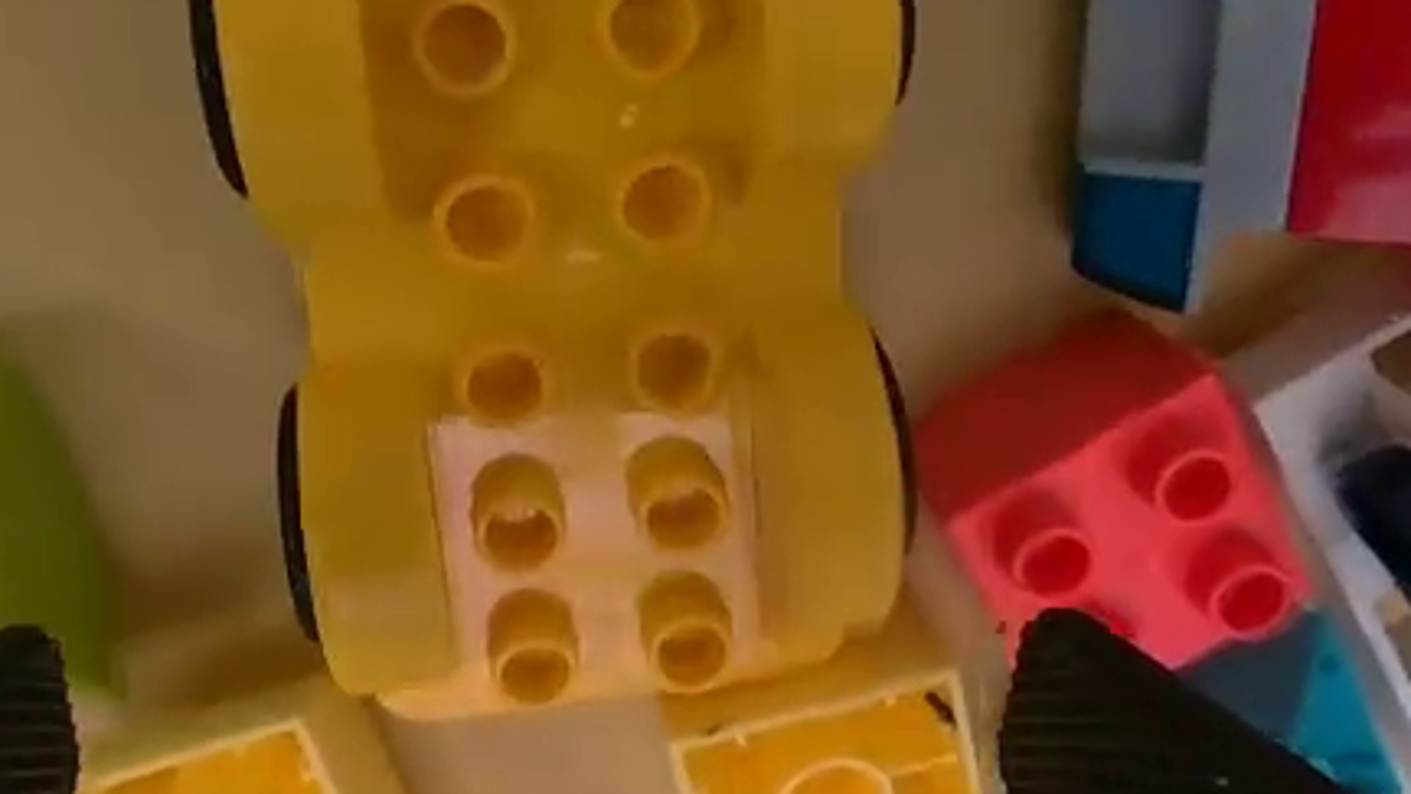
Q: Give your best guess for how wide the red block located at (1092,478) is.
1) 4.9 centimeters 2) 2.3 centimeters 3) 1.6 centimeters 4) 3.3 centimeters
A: 4)
